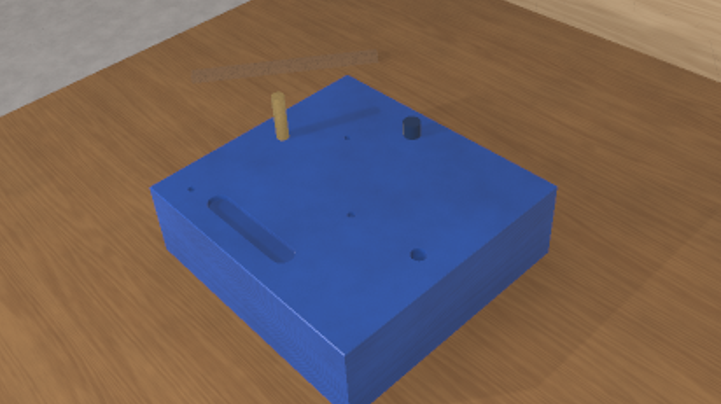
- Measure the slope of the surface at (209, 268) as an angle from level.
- Approximately 90°
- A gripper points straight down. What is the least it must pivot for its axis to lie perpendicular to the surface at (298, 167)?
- Approximately 0°
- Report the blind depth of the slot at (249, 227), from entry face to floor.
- Approximately 0.4 cm
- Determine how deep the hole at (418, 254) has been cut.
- Approximately 0.7 cm
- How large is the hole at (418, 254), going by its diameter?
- Approximately 0.9 cm
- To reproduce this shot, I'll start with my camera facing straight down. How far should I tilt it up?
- Approximately 48°
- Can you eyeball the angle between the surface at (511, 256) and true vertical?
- Approximately 0°
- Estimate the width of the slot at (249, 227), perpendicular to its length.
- Approximately 1.5 cm
